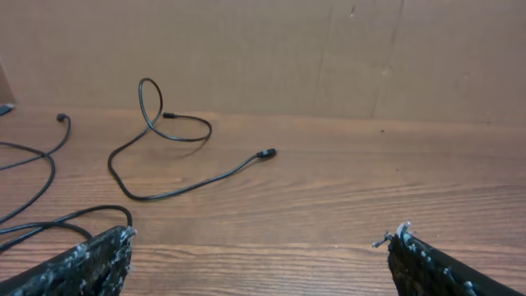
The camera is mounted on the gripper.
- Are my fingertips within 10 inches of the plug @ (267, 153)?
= No.
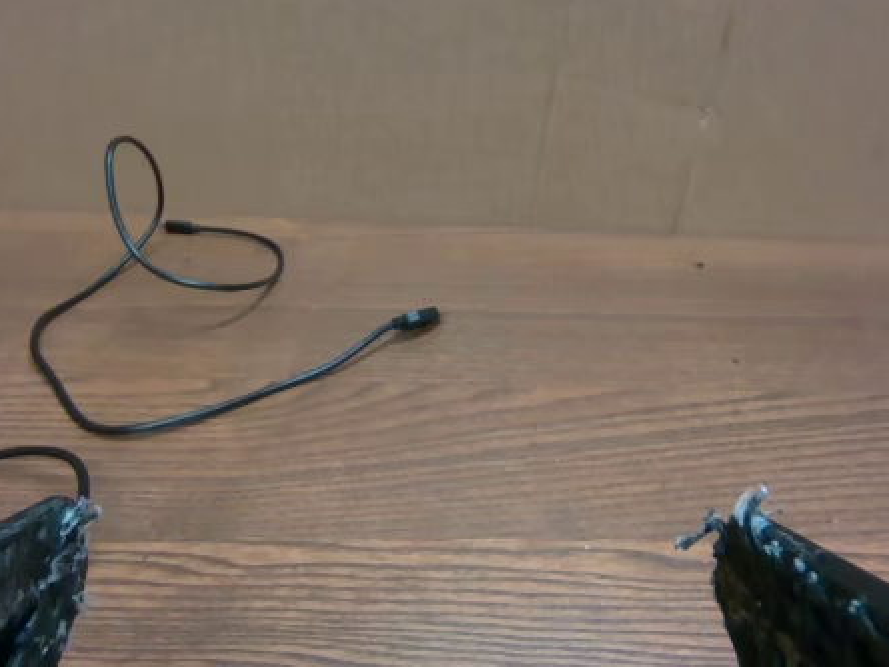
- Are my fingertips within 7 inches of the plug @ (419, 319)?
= No.
